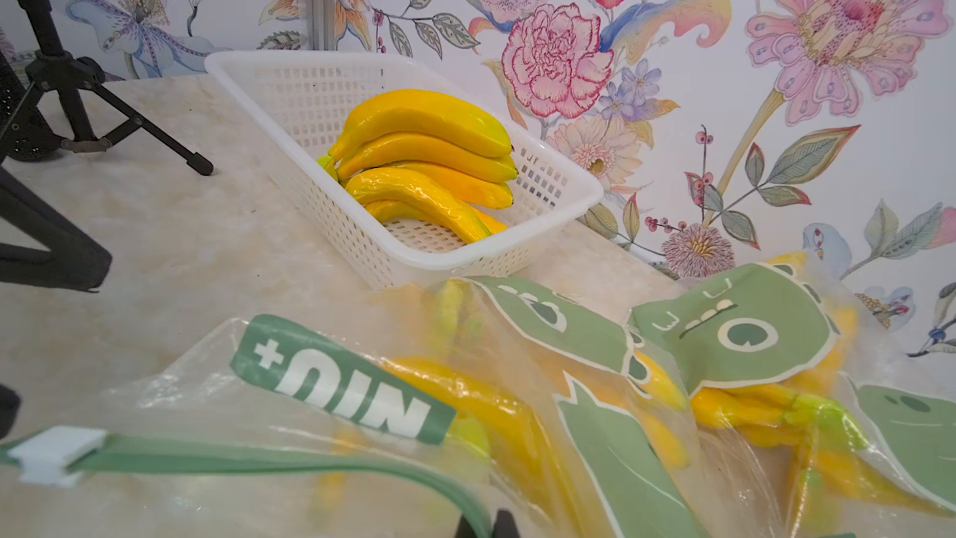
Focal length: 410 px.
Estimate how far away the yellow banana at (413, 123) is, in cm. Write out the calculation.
True span ≈ 16.4 cm
Edge pixels: (344, 126), (498, 121)
Span in the image = √((498 - 344)² + (126 - 121)²) = 154 px
Distance = focal length · true span / span in the image = 410 · 16.4 / 154 = 43.7 cm
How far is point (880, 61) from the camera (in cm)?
39.1
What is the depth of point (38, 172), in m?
0.380
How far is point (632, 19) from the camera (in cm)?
48.3
